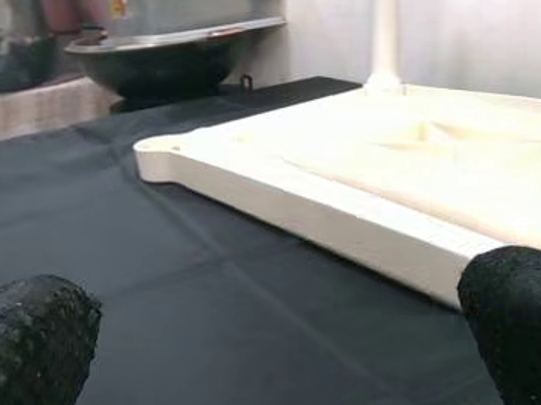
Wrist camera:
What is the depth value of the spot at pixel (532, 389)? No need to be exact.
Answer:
8 centimetres or so.
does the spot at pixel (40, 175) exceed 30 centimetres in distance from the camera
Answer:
Yes
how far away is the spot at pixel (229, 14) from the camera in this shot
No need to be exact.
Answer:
Around 113 centimetres.
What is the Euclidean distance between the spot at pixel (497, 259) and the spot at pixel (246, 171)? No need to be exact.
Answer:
Just about 44 centimetres.
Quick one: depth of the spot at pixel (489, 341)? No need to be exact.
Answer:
The spot at pixel (489, 341) sits about 10 centimetres away.
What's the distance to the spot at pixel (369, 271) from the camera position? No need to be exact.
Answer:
The spot at pixel (369, 271) sits about 42 centimetres away.
